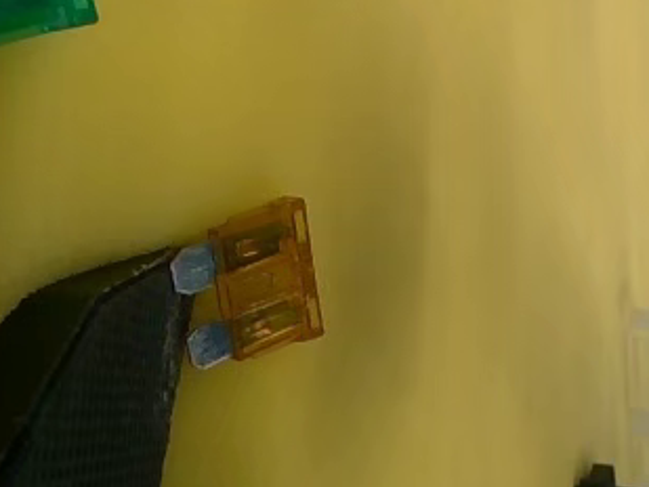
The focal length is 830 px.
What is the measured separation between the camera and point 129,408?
78 millimetres

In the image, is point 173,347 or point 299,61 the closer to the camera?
point 173,347

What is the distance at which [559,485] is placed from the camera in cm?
26.4

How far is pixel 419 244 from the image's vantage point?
0.515 ft

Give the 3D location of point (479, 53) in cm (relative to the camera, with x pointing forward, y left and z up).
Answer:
(19.6, -3.7, 4.6)

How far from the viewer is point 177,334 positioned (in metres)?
0.09

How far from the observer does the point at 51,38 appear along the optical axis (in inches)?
3.28

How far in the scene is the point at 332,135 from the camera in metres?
0.13

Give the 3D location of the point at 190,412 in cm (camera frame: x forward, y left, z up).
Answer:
(9.8, 1.5, -1.9)

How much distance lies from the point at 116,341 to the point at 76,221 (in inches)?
0.65

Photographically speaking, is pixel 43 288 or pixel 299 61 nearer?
pixel 43 288

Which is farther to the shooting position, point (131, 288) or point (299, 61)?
point (299, 61)

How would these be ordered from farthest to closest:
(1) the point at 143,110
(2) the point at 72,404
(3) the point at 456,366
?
(3) the point at 456,366 > (1) the point at 143,110 > (2) the point at 72,404

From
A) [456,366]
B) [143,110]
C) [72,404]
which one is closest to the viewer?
[72,404]

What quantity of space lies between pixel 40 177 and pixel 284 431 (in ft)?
0.16

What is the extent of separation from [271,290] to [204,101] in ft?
0.08

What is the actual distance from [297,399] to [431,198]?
61 mm

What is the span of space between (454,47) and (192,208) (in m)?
0.10

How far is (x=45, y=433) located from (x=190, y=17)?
0.06 metres

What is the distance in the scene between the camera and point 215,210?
0.342 ft

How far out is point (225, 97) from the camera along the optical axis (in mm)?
107

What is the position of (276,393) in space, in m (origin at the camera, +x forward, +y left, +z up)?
(0.113, 0.006, -0.020)

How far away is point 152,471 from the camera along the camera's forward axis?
8.3 centimetres
